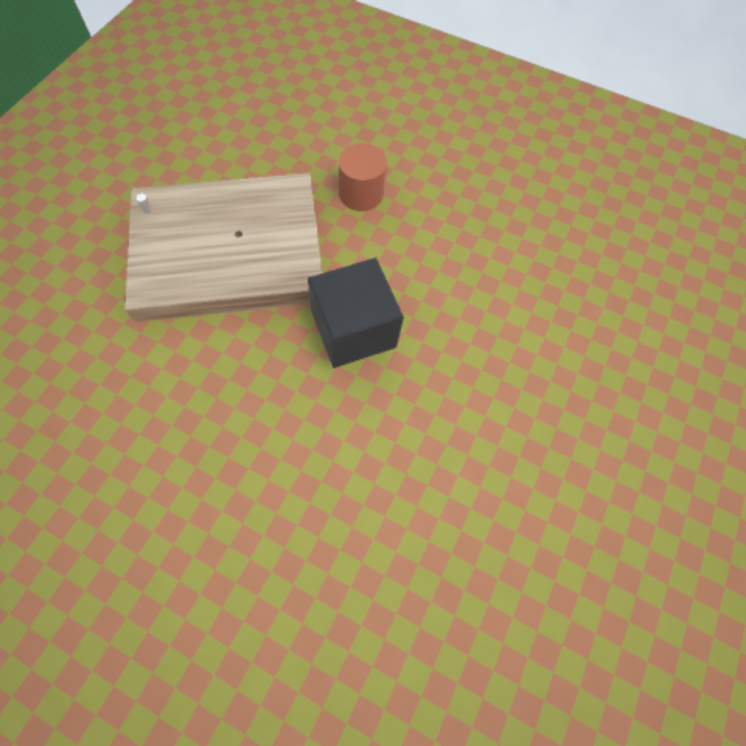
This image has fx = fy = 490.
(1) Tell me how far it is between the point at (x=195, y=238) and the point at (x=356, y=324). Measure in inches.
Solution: About 5.7 inches
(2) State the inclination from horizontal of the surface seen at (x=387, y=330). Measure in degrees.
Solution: About 89 deg
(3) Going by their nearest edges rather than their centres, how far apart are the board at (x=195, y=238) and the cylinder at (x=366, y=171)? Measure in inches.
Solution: About 0.8 inches
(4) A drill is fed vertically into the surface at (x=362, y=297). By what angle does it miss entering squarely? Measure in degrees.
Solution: About 0 deg
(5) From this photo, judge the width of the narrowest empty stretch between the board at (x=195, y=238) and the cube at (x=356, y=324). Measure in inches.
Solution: About 0.2 inches
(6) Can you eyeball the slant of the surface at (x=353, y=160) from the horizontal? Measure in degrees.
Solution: About 0 deg
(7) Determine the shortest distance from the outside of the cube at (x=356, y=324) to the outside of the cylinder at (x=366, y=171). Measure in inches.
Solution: About 3.0 inches
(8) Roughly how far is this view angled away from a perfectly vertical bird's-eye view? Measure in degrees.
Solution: About 23 deg
